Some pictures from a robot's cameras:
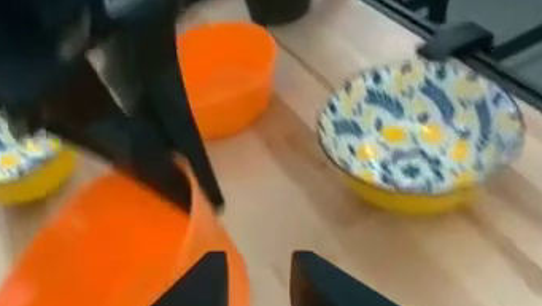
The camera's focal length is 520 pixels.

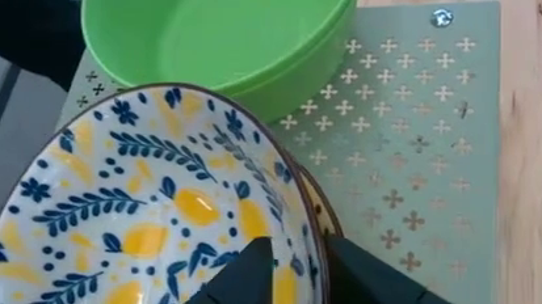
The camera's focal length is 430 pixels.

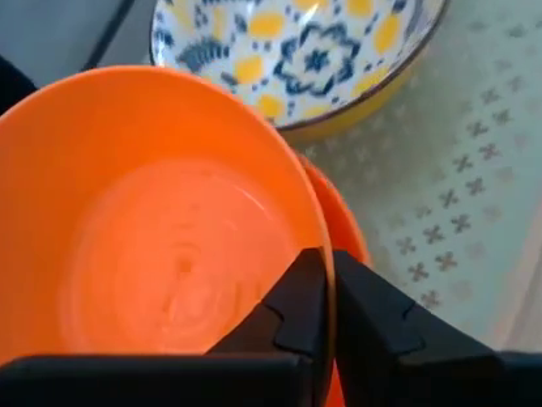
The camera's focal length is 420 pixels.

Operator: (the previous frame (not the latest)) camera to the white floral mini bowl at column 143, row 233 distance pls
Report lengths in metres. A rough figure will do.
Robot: It's 0.14 m away.
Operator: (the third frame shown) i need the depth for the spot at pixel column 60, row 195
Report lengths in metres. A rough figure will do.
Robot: The depth is 0.15 m.
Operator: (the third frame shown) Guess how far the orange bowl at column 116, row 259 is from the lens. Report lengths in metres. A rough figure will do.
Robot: I'd say 0.15 m.
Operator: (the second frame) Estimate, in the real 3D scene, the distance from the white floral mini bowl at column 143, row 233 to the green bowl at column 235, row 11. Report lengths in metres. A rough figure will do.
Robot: 0.12 m
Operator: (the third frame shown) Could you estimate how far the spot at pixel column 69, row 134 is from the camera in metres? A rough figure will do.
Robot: Close to 0.14 m.
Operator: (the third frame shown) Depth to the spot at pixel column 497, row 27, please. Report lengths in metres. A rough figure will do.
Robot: It's about 0.32 m away.
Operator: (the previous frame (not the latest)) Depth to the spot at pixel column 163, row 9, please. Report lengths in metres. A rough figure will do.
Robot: The spot at pixel column 163, row 9 sits about 0.21 m away.
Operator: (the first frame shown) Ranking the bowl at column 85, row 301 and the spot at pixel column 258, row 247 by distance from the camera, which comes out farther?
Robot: That's the spot at pixel column 258, row 247.
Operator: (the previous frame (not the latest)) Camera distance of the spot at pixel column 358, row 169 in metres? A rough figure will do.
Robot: 0.18 m or so.
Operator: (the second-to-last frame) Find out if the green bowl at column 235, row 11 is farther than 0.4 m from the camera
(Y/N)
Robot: N
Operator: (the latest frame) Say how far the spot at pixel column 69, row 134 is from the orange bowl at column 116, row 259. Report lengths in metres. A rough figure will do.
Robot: Roughly 0.04 m.
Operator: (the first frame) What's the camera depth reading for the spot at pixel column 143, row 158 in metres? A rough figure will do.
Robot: Roughly 0.17 m from the viewpoint.
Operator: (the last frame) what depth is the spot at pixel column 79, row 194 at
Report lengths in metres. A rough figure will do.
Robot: It's about 0.15 m away.
